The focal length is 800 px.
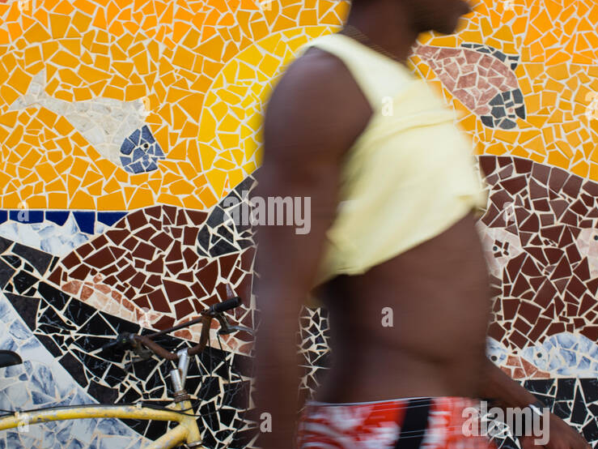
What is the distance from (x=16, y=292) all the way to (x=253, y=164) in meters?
1.30

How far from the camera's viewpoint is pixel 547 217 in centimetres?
405

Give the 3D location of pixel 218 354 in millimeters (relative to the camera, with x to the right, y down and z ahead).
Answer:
(-393, 630, 3834)

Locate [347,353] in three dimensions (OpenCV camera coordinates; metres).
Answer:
(0.08, 0.21, 1.32)

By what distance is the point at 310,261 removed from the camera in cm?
119

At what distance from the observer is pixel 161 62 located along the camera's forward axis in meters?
3.93

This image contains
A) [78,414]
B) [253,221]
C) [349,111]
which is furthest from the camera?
[253,221]

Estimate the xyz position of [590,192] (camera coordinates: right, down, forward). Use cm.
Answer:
(147, -16, 409)

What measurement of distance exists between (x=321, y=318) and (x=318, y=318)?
0.06ft

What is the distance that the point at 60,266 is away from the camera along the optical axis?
12.4 feet

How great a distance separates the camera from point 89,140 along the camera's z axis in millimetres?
3860

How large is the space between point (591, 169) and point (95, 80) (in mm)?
2516

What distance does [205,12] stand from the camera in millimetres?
3966

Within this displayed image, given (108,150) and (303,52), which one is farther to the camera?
(108,150)

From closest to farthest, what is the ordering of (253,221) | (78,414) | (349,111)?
(349,111) < (78,414) < (253,221)

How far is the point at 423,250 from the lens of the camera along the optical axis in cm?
131

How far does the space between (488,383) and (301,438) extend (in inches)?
21.8

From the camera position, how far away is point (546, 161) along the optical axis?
407 centimetres

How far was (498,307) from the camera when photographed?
13.1 feet

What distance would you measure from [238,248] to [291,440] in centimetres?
282

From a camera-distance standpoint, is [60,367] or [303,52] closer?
[303,52]

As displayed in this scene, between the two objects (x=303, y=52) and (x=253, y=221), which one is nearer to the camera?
(x=303, y=52)

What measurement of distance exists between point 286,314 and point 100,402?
9.35ft
